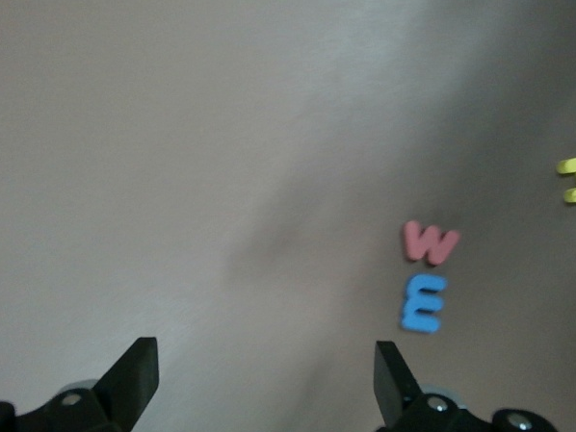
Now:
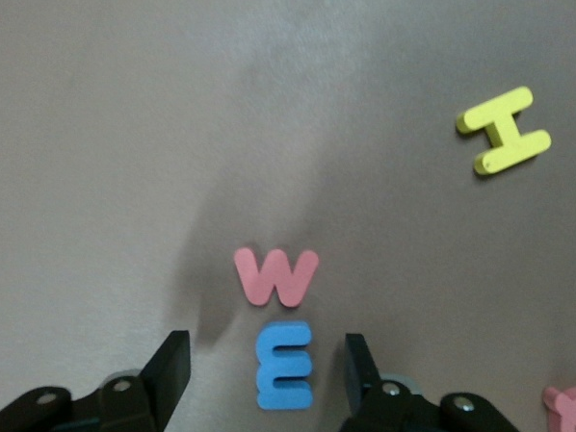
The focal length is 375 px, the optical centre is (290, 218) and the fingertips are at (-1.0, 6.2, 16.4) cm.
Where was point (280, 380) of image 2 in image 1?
[419, 311]
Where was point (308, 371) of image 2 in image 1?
[439, 308]
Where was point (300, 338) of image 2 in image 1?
[438, 286]
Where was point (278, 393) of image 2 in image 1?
[416, 319]
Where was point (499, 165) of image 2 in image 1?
out of view
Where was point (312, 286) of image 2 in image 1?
[452, 254]
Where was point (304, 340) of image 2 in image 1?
[440, 287]
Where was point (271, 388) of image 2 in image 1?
[412, 315]
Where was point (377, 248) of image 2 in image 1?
[497, 237]
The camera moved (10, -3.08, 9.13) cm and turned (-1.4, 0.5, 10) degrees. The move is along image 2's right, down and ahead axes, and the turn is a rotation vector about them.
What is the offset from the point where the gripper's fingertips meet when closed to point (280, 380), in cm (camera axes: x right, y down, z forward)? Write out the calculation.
Same point in image 1: (419, 311)
Lens distortion: small
Corrected for the turn = (419, 311) rotated by (1.4, -0.5, -10) degrees = (428, 278)
Shift in x = 428 − 280 = 148 px
Pixels from centre = 428 − 290 = 138 px
Depth = (focal length × move right − pixels from centre × move ahead) ÷ shift = (375 × 10 − 138 × 9.13) ÷ 148 = (3750 − 1259.94) ÷ 148 = 2490.06 ÷ 148 = 16.8 cm
Right of the camera = (x − centre x) × depth ÷ focal length = (280 − 290) × 16.8 ÷ 375 = -0.4 cm
Down from the camera = (y − centre y) × depth ÷ focal length = (380 − 218) × 16.8 ÷ 375 = 7.3 cm
Offset = (right, down, depth) − fingertips = (-0.4, 7.3, 16.8) − (-1.0, 6.2, 16.4) = (0.6, 1.1, 0.4) cm
Between the fingers? maybe
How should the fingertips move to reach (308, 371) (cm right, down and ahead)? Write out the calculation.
Same point in image 1: (439, 308)
Lens distortion: small
Corrected for the turn = (439, 308) rotated by (1.4, -0.5, -10) degrees = (447, 271)
Shift in x = 447 − 308 = 139 px
Pixels from centre = 447 − 290 = 157 px
Depth = (focal length × move right − pixels from centre × move ahead) ÷ shift = (375 × 10 − 157 × 9.13) ÷ 139 = (3750 − 1433.41) ÷ 139 = 2316.59 ÷ 139 = 16.7 cm
Right of the camera = (x − centre x) × depth ÷ focal length = (308 − 290) × 16.7 ÷ 375 = 0.8 cm
Down from the camera = (y − centre y) × depth ÷ focal length = (371 − 218) × 16.7 ÷ 375 = 6.8 cm
Offset = (right, down, depth) − fingertips = (0.8, 6.8, 16.7) − (-1.0, 6.2, 16.4) = (1.8, 0.6, 0.3) cm
Between the fingers? yes
